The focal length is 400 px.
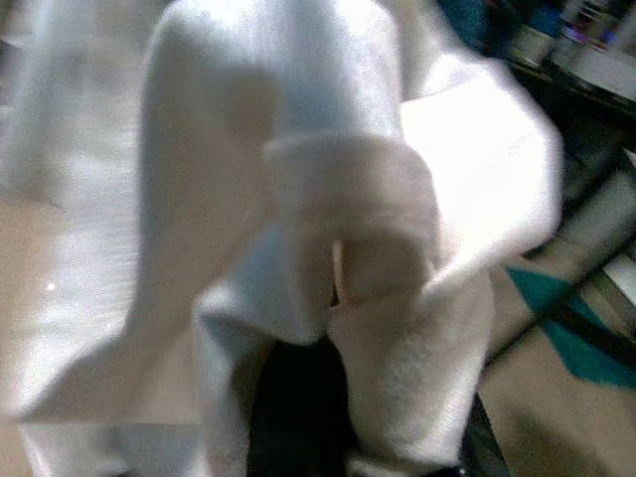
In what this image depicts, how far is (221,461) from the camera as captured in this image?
0.221 ft

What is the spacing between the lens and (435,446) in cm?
5.4

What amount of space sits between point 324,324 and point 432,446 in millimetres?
22

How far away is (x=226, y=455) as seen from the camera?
0.067 meters

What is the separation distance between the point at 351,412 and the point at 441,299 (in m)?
0.021

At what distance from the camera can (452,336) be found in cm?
5.6

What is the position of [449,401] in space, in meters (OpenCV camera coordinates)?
(0.018, 0.023, 0.055)

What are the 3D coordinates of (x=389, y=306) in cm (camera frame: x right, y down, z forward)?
(1.0, 1.0, 5.4)

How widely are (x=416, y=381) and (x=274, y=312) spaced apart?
0.071 feet

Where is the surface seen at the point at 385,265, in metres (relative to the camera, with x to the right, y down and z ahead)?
(0.009, 0.004, 0.054)

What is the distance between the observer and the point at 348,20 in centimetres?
5.4

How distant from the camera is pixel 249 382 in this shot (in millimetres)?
64

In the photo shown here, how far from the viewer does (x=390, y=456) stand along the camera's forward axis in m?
0.055

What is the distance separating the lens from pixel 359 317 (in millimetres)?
56

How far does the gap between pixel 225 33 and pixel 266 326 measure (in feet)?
0.139

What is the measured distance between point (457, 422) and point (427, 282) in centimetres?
2.0

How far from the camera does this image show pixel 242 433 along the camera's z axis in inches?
2.62
